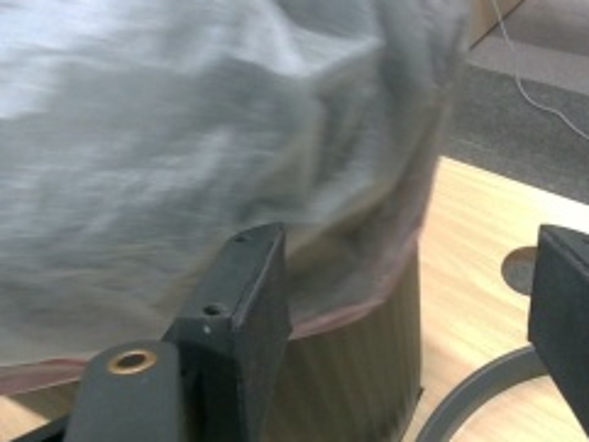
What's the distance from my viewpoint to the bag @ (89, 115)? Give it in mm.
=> I'd estimate 120 mm.
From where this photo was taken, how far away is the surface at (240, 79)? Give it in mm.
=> About 121 mm.
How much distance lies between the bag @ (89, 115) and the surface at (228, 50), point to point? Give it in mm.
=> Approximately 33 mm.
